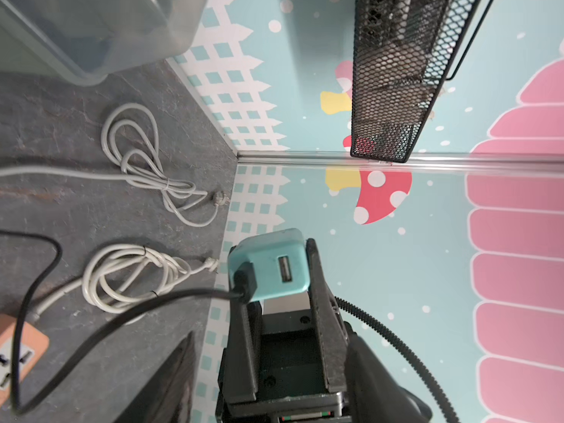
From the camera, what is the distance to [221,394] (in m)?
0.156

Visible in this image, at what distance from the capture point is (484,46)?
42.0 centimetres

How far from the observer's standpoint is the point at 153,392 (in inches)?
2.48

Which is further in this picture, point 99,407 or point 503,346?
point 503,346

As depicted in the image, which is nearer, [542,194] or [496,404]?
[496,404]

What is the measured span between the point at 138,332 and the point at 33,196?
265mm

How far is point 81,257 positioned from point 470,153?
0.845 meters

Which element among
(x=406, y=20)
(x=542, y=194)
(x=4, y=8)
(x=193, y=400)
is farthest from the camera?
(x=542, y=194)

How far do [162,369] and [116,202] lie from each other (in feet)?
1.206

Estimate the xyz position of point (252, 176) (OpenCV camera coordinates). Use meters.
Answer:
(-0.096, -0.106, 0.832)

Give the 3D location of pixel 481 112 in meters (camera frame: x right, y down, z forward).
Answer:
(0.410, -0.192, 0.549)

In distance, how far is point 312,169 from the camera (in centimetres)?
79.5

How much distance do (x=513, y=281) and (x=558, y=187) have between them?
247 mm

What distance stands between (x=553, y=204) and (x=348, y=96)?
546mm

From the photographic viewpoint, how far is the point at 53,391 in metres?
0.297

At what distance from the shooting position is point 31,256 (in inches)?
10.42

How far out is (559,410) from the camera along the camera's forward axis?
0.525 m

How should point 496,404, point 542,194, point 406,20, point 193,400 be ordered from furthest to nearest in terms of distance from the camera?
1. point 542,194
2. point 496,404
3. point 406,20
4. point 193,400

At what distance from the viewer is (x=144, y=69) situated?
40.2cm

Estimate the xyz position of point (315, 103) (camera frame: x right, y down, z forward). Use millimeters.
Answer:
(76, -230, 586)

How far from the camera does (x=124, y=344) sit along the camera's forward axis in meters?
0.398

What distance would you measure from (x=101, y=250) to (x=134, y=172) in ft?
0.375

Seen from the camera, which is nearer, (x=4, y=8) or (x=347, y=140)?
(x=4, y=8)
